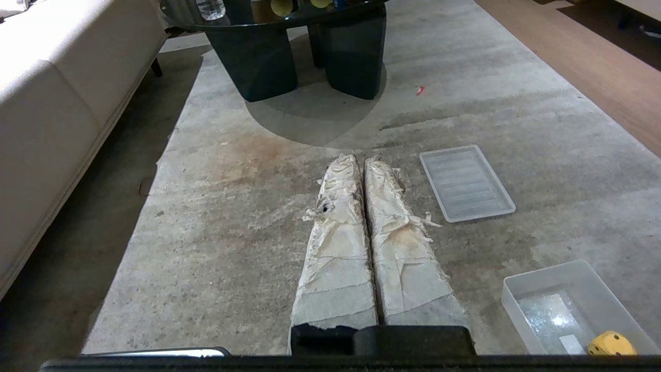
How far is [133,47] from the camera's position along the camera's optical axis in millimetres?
1352

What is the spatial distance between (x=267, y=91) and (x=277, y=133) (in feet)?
0.850

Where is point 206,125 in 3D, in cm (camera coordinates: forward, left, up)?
(135.3, 50.4, 26.2)

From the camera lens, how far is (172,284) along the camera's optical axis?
86.6cm

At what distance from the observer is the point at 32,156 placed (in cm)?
84.6

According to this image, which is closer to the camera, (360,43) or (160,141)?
(360,43)

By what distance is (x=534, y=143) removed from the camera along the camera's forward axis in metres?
1.036

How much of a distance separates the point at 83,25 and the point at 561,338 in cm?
158.9

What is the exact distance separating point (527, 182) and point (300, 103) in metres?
0.866

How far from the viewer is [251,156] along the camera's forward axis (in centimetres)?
117.4

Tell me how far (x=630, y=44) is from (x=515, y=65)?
0.484m

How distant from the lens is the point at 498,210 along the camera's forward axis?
87.5 cm

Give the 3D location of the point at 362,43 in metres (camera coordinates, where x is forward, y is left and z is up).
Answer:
(1.133, -0.107, 0.497)

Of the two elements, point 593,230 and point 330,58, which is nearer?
point 593,230

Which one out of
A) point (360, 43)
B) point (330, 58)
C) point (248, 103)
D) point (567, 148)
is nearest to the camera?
point (567, 148)

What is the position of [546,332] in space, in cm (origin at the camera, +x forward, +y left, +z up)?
(67.2, -43.7, -28.9)

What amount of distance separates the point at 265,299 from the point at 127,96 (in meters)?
1.000

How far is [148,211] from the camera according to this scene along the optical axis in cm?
106.3

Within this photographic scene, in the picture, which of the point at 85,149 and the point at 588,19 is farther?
the point at 588,19

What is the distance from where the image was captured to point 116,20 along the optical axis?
1.256 meters

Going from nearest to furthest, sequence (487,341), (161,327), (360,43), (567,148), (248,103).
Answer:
(487,341)
(161,327)
(567,148)
(360,43)
(248,103)

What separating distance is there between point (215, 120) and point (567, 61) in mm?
1440

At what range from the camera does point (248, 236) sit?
0.937m
